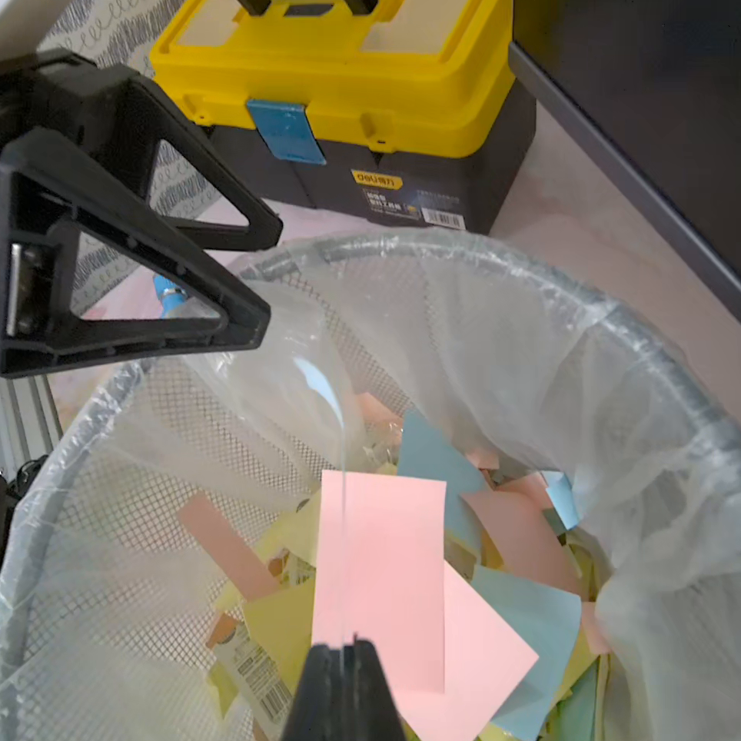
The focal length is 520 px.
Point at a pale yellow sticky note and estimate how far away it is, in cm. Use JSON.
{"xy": [277, 616], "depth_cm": 24.2}
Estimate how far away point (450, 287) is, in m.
0.188
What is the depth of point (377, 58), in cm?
38.6
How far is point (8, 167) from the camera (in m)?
0.140
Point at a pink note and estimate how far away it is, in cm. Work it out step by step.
Location: (201, 520)
Opposite edges: (187, 502), (267, 594)
Apparent span = √((267 − 187)² + (594 − 502)²) = 122 px
Physical span ≈ 5.9 cm
Distance from the camera = focal length × physical span / apparent span = 520 × 5.9 / 122 = 25.1 cm
